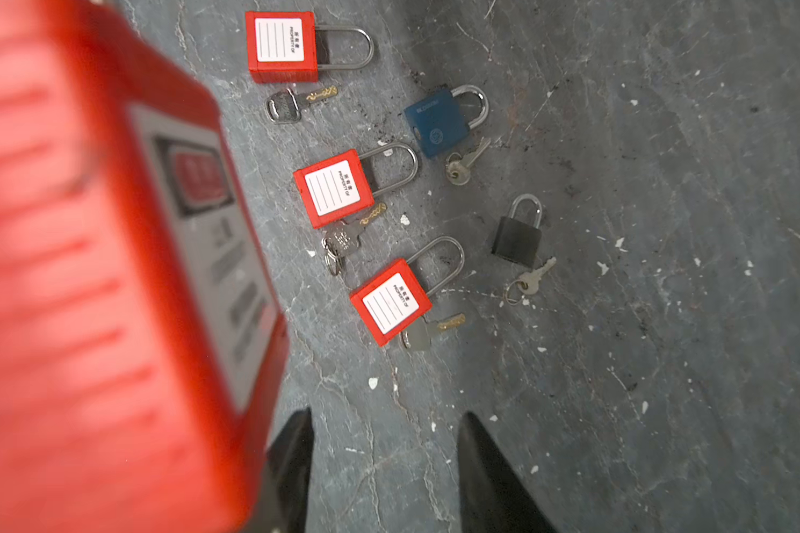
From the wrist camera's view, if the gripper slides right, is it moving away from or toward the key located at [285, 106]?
away from
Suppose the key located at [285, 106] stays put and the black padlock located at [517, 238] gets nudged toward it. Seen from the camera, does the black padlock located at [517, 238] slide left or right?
left
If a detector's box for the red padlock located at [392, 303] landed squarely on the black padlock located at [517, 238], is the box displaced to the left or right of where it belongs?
right
